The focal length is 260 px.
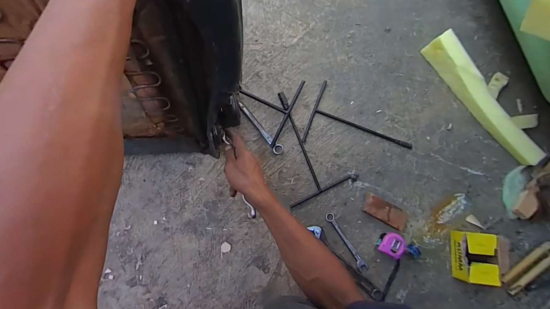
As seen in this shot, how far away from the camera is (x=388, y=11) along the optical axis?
0.761m

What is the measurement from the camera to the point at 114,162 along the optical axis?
0.192 metres

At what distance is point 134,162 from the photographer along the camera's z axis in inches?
25.54

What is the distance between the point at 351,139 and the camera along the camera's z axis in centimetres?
69.5

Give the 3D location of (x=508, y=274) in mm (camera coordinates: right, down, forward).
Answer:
(601, 310, 669)

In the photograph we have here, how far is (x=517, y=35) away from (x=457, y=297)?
0.716 m

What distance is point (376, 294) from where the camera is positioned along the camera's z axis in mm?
637

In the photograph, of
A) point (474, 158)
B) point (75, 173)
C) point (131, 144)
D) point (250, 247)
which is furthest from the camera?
point (474, 158)

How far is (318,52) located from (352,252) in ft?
1.776

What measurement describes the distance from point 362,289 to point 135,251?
22.00 inches

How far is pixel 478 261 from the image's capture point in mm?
624

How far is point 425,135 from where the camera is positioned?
2.339 feet

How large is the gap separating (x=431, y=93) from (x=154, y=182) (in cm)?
77.9

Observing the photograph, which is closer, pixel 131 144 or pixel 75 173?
pixel 75 173

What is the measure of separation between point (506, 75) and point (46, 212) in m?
1.026

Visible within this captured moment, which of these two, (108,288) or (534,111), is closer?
(108,288)

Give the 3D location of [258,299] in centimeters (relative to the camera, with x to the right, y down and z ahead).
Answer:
(-4.1, 35.0, 62.4)

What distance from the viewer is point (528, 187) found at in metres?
0.700

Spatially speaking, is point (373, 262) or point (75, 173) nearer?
point (75, 173)

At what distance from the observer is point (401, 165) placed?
700mm

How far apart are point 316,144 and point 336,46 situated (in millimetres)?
290

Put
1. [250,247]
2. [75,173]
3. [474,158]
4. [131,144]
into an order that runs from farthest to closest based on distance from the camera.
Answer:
[474,158] > [250,247] > [131,144] > [75,173]

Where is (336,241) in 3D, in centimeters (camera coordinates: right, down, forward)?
(15.4, 21.9, 65.5)
